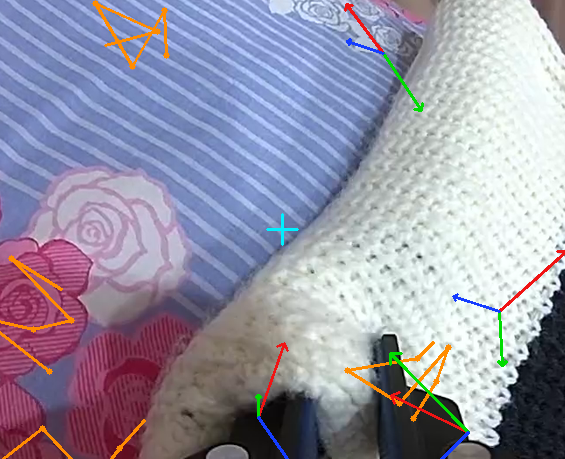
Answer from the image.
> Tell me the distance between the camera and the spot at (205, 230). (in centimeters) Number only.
12.4
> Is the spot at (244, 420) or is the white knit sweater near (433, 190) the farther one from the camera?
white knit sweater near (433, 190)
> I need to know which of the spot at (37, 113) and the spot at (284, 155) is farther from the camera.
spot at (284, 155)
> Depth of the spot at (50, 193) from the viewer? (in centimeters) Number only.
11.4
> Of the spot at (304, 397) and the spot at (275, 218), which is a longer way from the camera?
spot at (275, 218)
